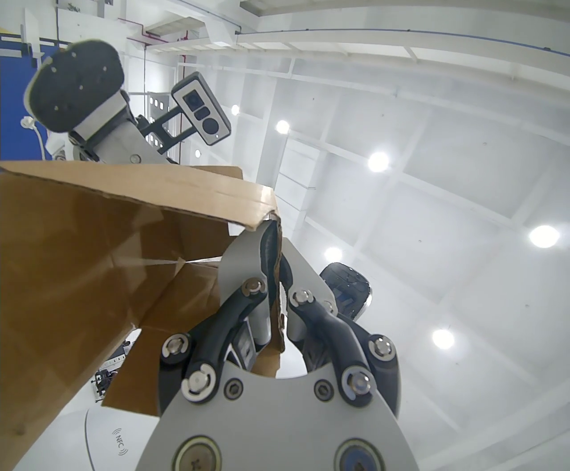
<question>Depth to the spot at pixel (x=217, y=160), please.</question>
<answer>Roughly 1097cm.</answer>
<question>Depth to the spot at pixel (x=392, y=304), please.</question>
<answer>Roughly 750cm.</answer>
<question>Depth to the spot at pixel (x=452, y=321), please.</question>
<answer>Roughly 634cm.</answer>
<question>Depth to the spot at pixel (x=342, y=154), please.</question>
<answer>Roughly 782cm.</answer>
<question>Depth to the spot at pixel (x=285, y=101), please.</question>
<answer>Roughly 861cm.</answer>
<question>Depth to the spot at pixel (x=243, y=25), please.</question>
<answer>Roughly 702cm.</answer>
